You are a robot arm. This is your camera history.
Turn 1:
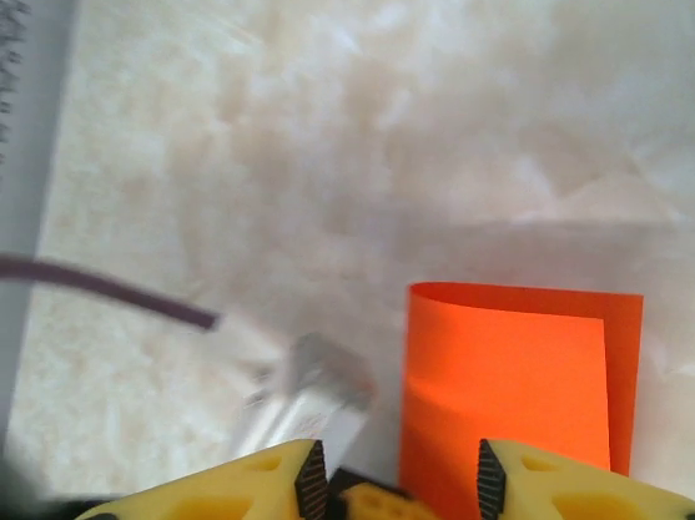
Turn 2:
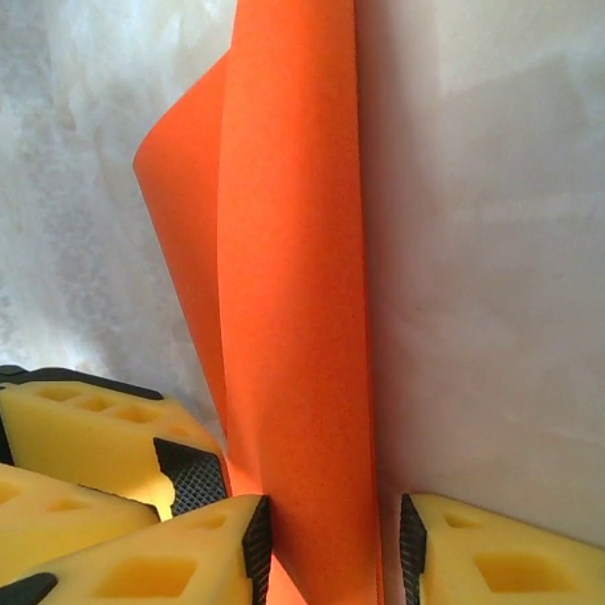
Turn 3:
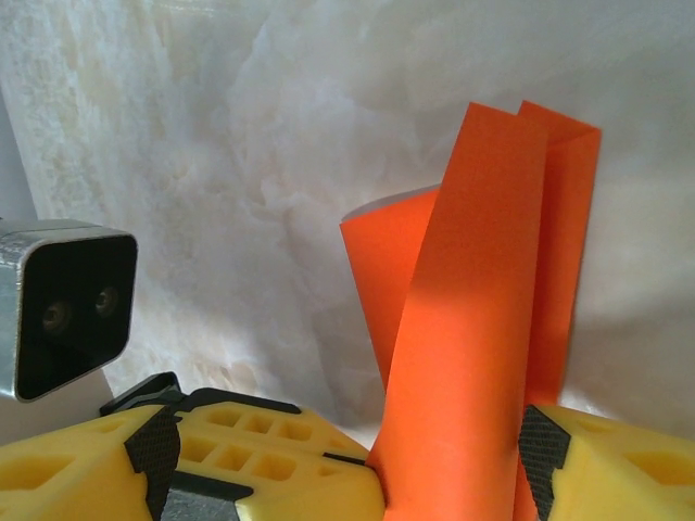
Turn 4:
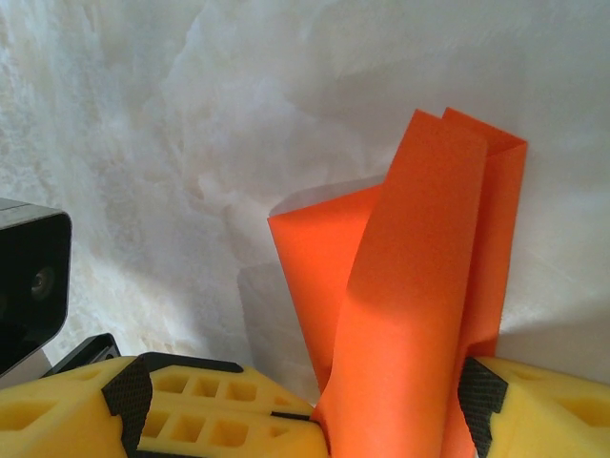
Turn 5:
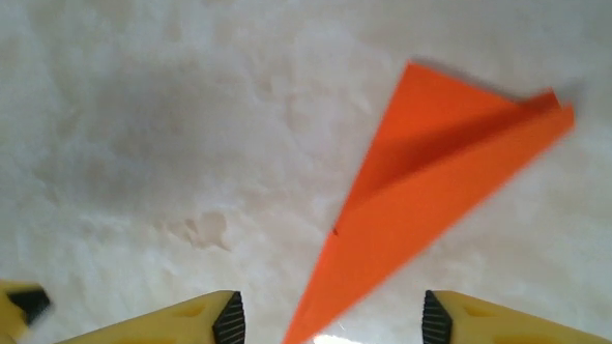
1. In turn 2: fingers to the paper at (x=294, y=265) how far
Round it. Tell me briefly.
About 5 cm from the paper at (x=294, y=265).
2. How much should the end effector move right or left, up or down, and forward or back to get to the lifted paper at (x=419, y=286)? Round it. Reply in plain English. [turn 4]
Roughly 2 cm to the right, 3 cm up and 1 cm back.
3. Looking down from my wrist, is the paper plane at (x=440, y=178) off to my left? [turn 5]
No
